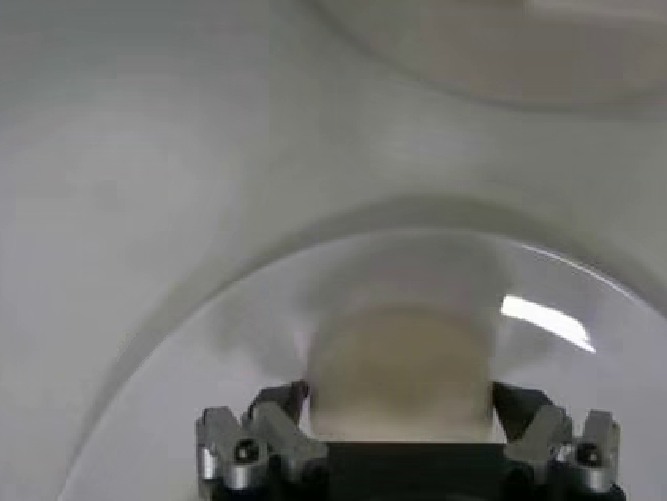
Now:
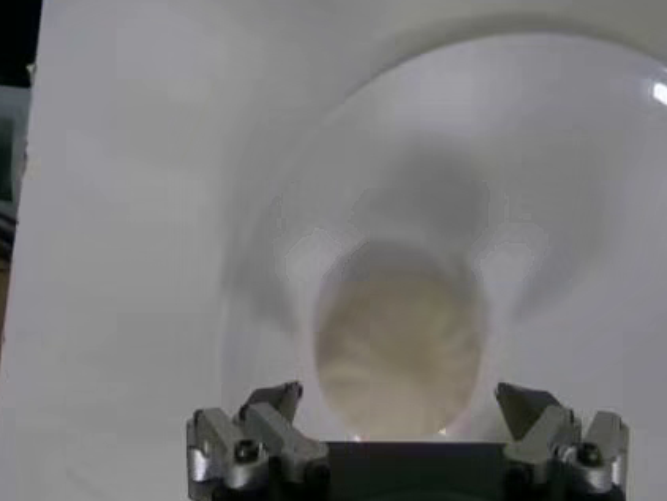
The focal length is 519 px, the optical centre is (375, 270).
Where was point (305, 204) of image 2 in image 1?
[147, 432]
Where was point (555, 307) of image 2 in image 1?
out of view
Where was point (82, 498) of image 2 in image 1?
out of view
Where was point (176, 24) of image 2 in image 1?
[13, 231]
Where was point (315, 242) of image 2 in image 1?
[162, 473]
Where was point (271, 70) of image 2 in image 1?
[117, 274]
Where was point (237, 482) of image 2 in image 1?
on the gripper
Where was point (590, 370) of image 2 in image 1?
out of view
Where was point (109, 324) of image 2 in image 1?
out of view
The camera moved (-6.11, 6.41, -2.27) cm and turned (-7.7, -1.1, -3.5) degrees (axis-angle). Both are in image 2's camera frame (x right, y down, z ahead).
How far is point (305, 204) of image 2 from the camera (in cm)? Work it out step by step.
Same point in image 1: (147, 432)
Lens distortion: small
With the camera's turn undone = (147, 432) rotated by (7.7, 1.1, 3.5) degrees = (158, 344)
Parallax in x = 158 - 305 = -147 px
Pixels from centre = 158 - 375 = -217 px
Depth = (focal length · move right - pixels from centre · move ahead) / parallax = (519 · (-6.11) - (-217) · (-2.27)) / (-147) = (-3171.09 - 492.59) / (-147) = -3663.68 / (-147) = 24.9 cm
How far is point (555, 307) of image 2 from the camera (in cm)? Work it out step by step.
Same point in image 1: out of view, so can't triangulate
Depth by eye ≈ 26.6 cm
